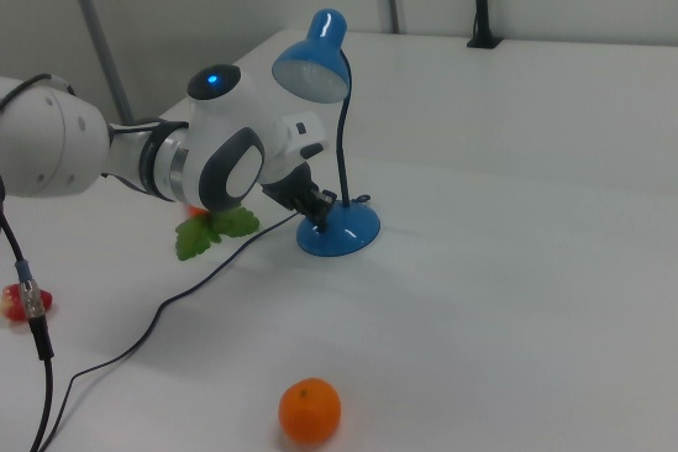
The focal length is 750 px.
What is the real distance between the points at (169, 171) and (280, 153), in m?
0.155
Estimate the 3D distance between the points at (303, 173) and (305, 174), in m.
0.007
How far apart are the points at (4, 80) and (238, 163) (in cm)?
29.9
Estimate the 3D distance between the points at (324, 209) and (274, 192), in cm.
8.6
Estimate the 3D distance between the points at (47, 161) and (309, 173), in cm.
45.1
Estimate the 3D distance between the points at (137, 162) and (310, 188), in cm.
25.7
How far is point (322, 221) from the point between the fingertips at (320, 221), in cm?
2.6
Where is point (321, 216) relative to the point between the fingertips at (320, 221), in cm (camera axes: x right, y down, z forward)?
0.8, -1.0, -6.1
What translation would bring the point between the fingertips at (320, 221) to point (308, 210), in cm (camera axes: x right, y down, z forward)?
-1.2, -1.9, -7.2
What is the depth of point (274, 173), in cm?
102.8
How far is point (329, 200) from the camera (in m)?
1.115
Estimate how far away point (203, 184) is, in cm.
90.3
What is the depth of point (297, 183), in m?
1.073
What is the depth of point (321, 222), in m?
1.198
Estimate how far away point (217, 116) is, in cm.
91.1
